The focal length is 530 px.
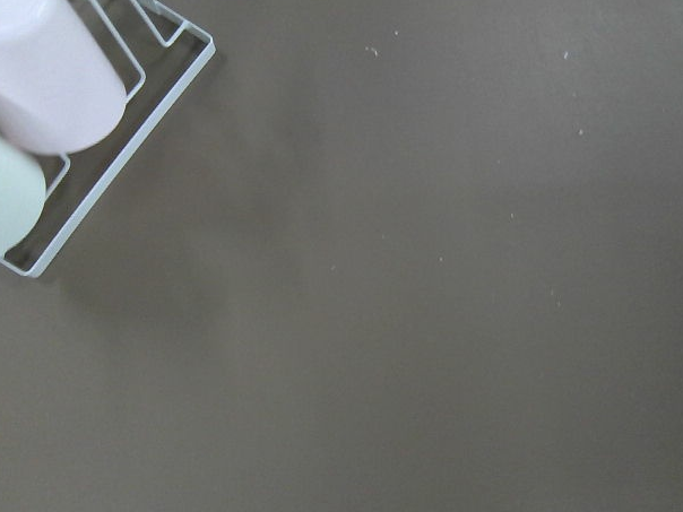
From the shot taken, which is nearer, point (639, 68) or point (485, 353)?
point (485, 353)

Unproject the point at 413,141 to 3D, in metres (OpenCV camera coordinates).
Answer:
(0.057, -0.091, 0.421)

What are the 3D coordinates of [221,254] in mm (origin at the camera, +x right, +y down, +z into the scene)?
(-89, -1, 392)

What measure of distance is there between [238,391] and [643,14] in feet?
1.530

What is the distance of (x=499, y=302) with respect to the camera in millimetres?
399

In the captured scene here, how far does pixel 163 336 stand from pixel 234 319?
5.2 centimetres

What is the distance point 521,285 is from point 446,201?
0.087m

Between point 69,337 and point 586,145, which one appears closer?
point 69,337

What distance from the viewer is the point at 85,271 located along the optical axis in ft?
1.263

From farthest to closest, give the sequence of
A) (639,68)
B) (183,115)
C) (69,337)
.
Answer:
(639,68), (183,115), (69,337)

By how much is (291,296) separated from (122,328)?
0.123 metres

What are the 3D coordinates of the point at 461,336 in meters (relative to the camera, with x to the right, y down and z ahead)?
(0.090, 0.060, 0.394)

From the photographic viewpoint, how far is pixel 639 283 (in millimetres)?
411

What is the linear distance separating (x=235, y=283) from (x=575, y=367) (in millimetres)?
263

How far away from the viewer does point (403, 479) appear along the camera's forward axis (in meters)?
0.373

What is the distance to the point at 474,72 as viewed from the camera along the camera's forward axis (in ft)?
1.430

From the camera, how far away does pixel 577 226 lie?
41.6 cm

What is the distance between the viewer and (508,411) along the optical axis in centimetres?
38.6

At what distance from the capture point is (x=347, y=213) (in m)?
0.405

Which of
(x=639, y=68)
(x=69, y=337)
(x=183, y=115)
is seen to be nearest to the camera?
(x=69, y=337)

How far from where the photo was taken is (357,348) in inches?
15.22

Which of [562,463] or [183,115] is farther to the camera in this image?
[183,115]

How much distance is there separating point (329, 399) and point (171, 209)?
18.4cm
